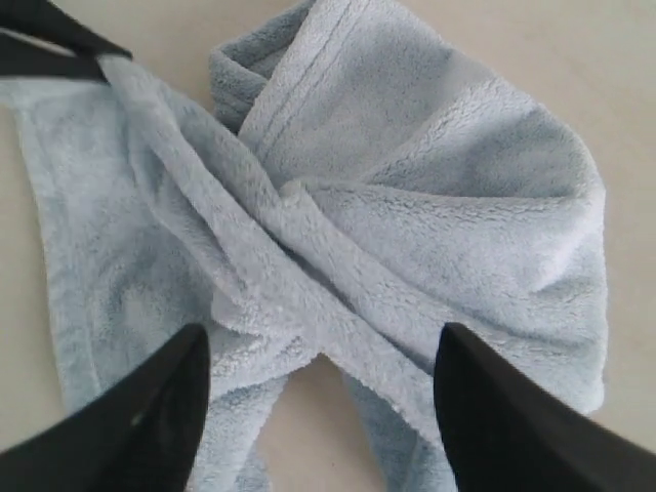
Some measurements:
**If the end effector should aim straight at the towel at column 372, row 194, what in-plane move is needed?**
2.0cm right / 1.2cm up

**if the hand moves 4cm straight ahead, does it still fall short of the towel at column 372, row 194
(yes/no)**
yes

